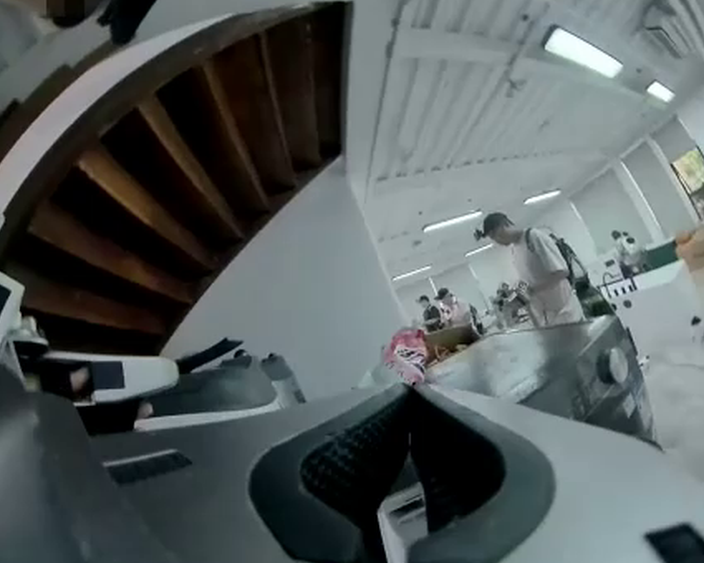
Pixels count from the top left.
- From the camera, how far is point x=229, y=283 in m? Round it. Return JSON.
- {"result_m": 1.9}
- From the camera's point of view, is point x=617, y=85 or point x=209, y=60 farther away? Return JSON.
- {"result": "point x=617, y=85"}
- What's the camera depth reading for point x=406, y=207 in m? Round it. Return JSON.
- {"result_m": 3.6}
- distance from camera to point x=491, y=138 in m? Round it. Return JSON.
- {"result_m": 2.4}
